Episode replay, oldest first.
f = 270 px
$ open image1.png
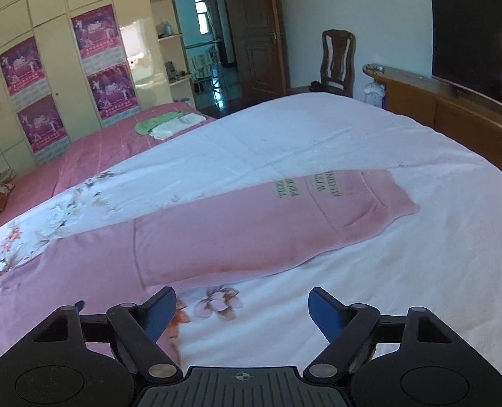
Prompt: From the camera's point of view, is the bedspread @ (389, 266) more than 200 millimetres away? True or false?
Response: true

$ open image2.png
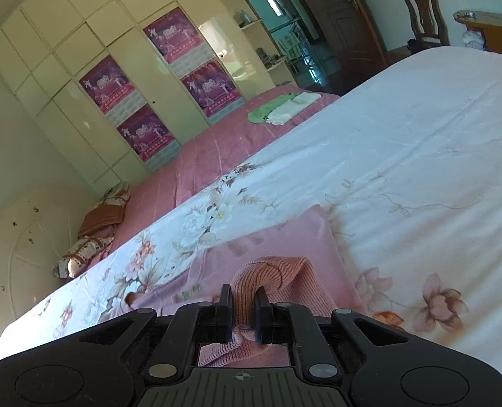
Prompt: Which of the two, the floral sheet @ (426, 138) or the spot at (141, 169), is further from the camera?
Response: the spot at (141, 169)

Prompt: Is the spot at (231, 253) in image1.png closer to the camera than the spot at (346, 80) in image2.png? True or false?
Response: true

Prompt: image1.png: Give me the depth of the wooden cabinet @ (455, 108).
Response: about 1099 millimetres

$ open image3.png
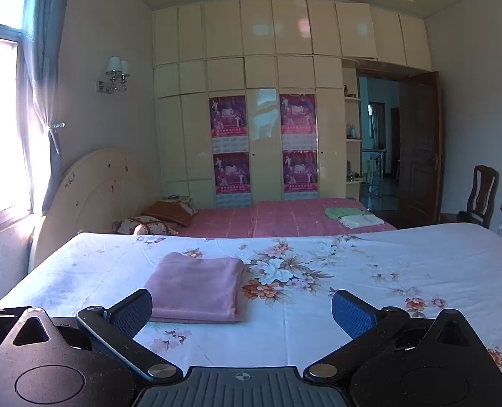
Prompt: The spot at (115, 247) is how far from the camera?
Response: about 933 millimetres

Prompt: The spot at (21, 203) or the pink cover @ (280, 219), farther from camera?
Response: the pink cover @ (280, 219)

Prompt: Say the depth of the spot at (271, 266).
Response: about 800 millimetres

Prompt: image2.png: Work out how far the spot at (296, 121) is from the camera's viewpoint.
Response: about 1246 millimetres

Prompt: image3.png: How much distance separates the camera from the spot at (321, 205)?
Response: about 2362 millimetres

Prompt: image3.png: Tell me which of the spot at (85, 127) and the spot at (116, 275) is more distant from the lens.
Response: the spot at (85, 127)

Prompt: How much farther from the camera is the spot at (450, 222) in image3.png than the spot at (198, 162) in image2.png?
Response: 584 millimetres

